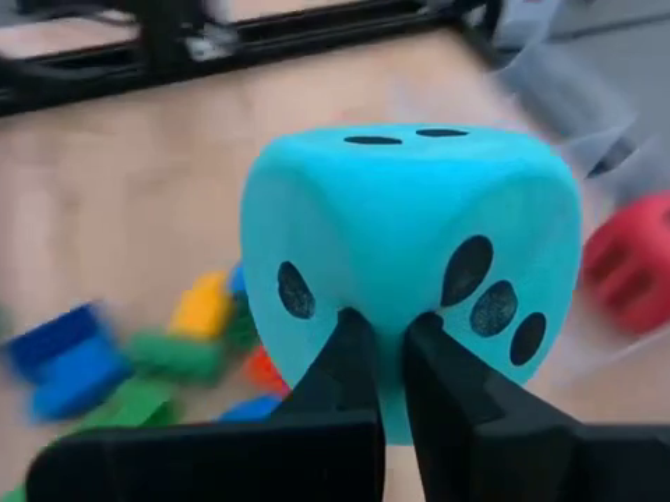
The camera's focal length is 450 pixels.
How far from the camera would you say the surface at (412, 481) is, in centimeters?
The depth is 28.5cm.
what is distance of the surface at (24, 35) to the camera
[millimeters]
Maybe 551mm.
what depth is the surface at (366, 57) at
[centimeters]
Depth: 55.7cm.
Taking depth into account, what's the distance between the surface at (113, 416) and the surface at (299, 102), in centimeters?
Straight line: 36.3cm.
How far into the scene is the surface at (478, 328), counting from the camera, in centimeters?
Approximately 11.6cm.
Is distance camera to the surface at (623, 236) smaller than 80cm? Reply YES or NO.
YES
